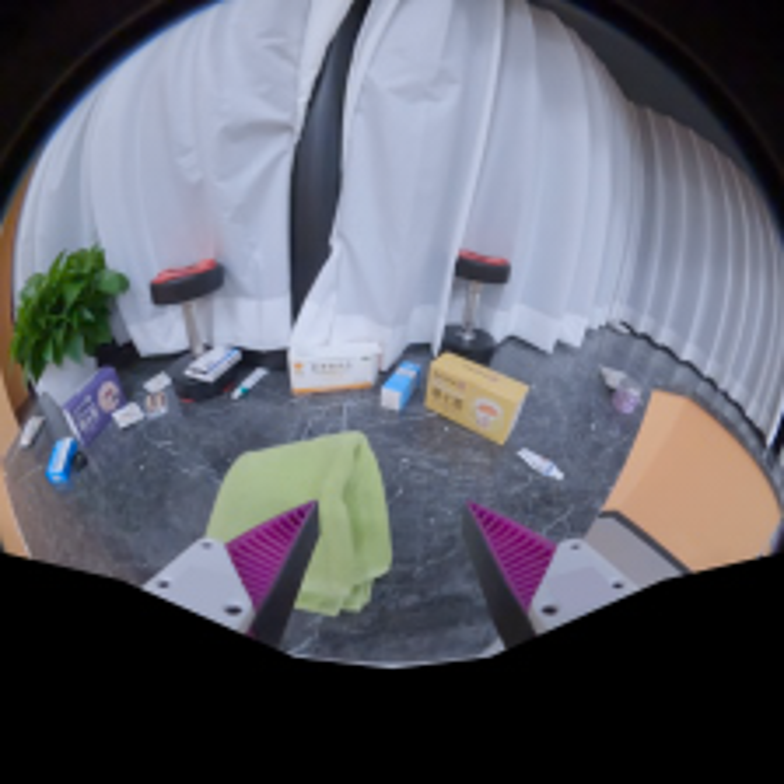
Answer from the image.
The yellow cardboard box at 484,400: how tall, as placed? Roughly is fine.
Its top is 0.10 meters up.
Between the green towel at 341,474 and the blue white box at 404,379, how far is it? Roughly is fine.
Estimated: 0.30 meters.
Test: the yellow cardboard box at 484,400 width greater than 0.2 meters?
nope
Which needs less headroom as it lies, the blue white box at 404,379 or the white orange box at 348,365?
It's the blue white box.
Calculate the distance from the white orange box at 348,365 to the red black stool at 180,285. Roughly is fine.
It's about 0.36 meters.
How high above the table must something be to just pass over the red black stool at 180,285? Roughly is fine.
It reaches 0.26 meters.
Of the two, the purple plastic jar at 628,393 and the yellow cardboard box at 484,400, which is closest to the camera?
The closer one is the yellow cardboard box.
